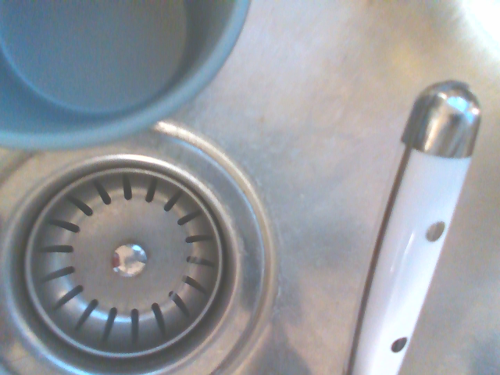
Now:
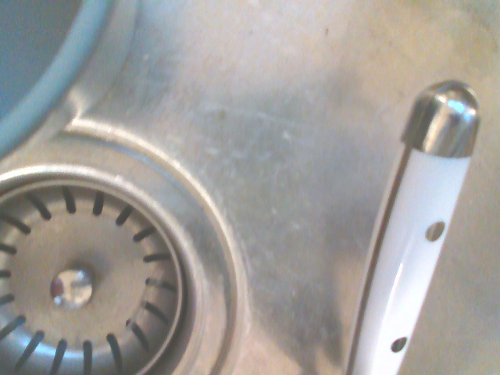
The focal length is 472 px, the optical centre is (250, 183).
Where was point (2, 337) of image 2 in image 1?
[70, 300]
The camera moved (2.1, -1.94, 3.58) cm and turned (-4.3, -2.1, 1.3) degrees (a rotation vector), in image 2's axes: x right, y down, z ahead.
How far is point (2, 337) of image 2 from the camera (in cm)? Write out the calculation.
Same point in image 1: (70, 300)
Lens distortion: small
With the camera's turn undone = (70, 300) rotated by (4.3, 2.1, -1.3) degrees = (94, 265)
Shift in x = 94 − 2 = 92 px
Pixels from centre = 94 − 250 = -156 px
Depth = (focal length × move right − pixels from centre × move ahead) ÷ shift = (472 × 2.1 − (-156) × 3.58) ÷ 92 = (991.2 − (-558.48)) ÷ 92 = 1549.68 ÷ 92 = 16.8 cm
